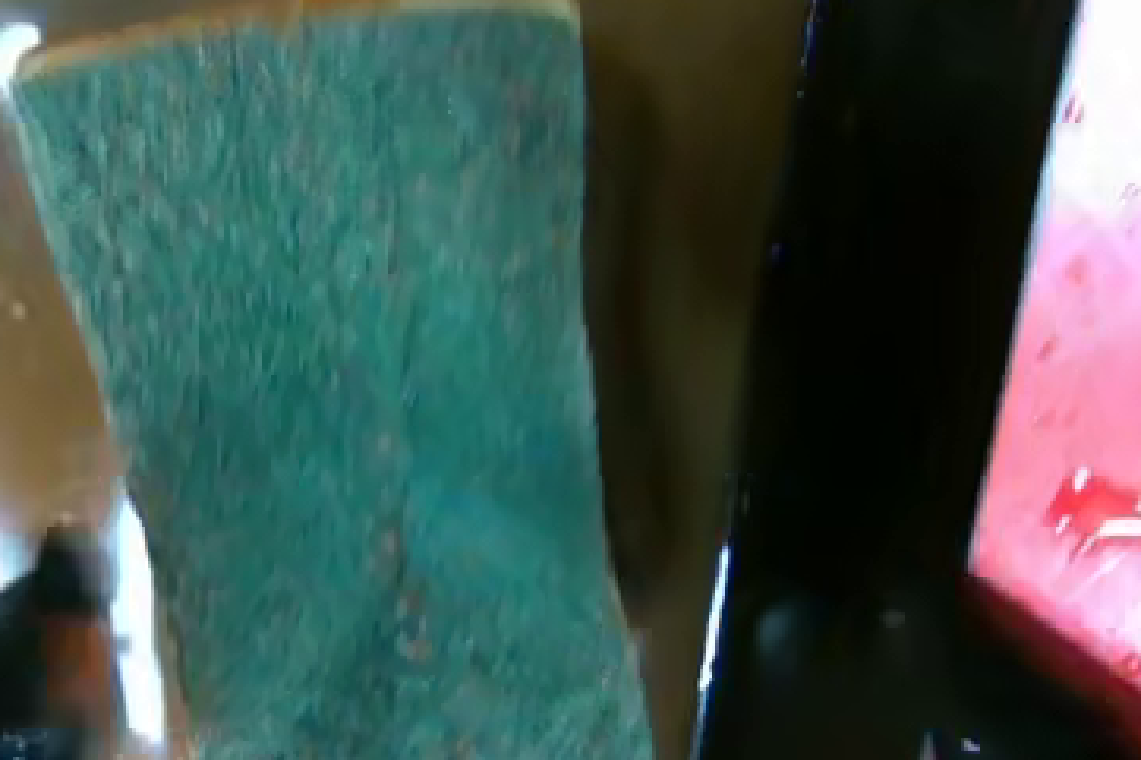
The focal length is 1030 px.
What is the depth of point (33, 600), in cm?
8.2
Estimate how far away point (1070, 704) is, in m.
0.065
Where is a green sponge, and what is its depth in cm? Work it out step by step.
Pixel: (307, 159)
Edges: (119, 436), (589, 389)
Apparent span = √((589 − 119)² + (436 − 389)²) = 472 px
Real span ≈ 4.7 cm
Depth = focal length × real span / apparent span = 1030 × 4.7 / 472 = 10.3 cm
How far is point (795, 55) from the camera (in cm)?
13.0
